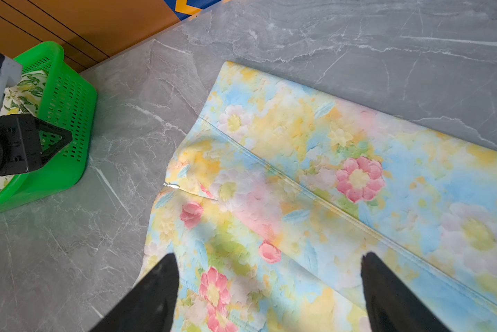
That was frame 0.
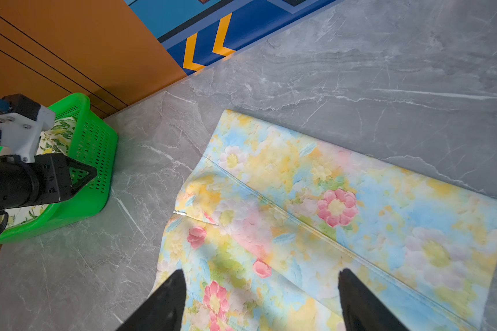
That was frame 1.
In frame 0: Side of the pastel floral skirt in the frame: right.
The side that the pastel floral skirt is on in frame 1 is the right.
